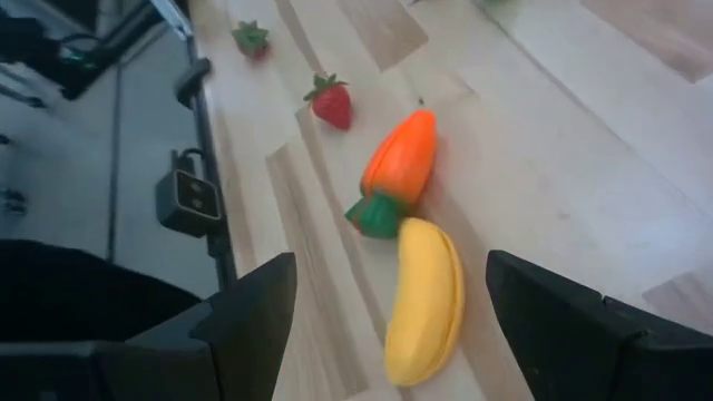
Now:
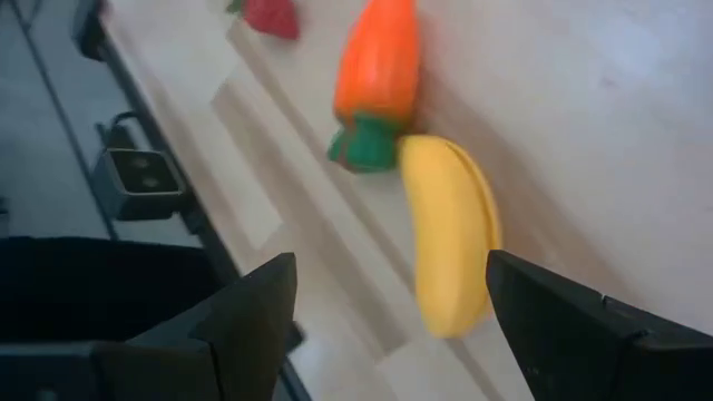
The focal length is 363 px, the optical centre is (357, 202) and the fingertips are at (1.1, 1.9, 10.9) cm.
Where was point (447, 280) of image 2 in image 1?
[410, 329]
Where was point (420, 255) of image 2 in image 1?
[395, 311]
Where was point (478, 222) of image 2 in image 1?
[446, 295]
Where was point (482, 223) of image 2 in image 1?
[450, 296]
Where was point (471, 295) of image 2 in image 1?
[426, 348]
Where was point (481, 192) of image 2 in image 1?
[454, 272]
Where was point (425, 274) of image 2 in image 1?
[395, 327]
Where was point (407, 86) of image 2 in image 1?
[417, 181]
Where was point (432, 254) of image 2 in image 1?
[405, 306]
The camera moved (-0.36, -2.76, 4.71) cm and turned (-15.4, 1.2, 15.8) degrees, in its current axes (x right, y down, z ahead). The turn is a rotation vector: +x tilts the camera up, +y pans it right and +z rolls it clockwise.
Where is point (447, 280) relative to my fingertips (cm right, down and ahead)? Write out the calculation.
Match in image 1: (410, 329)
Lens distortion: small
Corrected for the turn = (410, 329) rotated by (15.4, -1.2, -15.8) degrees = (418, 211)
Shift in y = 211 - 280 = -69 px
Pixels from centre = 211 - 202 = 9 px
Depth = (focal length * move down - pixels from centre * move ahead) / shift = (363 * (-2.76) - 9 * 4.71) / (-69) = (-1001.88 - 42.39) / (-69) = -1044.27 / (-69) = 15.1 cm
Right of the camera = (x - centre x) * depth / focal length = (447 - 357) * 15.1 / 363 = 3.7 cm
Down from the camera = (y - centre y) * depth / focal length = (280 - 202) * 15.1 / 363 = 3.2 cm
From the fingertips = (right, down, depth) - fingertips = (3.7, 3.2, 15.1) - (1.1, 1.9, 10.9) = (2.6, 1.3, 4.2) cm
Between the fingers? no
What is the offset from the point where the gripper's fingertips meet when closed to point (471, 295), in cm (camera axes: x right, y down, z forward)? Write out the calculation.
Match in image 1: (426, 348)
Lens distortion: small
Corrected for the turn = (426, 348) rotated by (15.4, -1.2, -15.8) degrees = (436, 223)
Shift in y = 223 - 295 = -72 px
Pixels from centre = 223 - 202 = 21 px
Depth = (focal length * move down - pixels from centre * move ahead) / shift = (363 * (-2.76) - 21 * 4.71) / (-72) = (-1001.88 - 98.91) / (-72) = -1100.79 / (-72) = 15.3 cm
Right of the camera = (x - centre x) * depth / focal length = (471 - 357) * 15.3 / 363 = 4.8 cm
Down from the camera = (y - centre y) * depth / focal length = (295 - 202) * 15.3 / 363 = 3.9 cm
From the fingertips = (right, down, depth) - fingertips = (4.8, 3.9, 15.3) - (1.1, 1.9, 10.9) = (3.7, 2.0, 4.4) cm
Between the fingers? no
